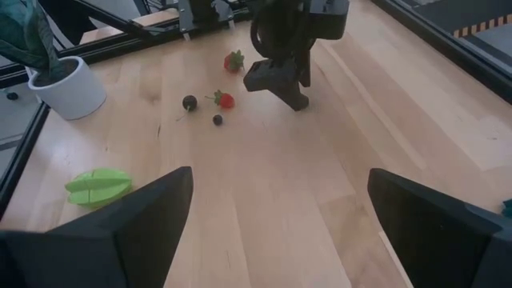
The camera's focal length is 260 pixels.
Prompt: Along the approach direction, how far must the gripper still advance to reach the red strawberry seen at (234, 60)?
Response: 398 millimeters

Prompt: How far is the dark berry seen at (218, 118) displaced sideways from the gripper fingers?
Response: 71 millimeters left

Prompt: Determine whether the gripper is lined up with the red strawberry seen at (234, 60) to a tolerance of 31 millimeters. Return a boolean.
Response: false

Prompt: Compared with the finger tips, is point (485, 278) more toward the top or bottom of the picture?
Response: bottom

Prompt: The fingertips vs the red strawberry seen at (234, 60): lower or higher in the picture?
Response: lower

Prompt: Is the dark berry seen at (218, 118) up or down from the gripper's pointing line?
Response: down

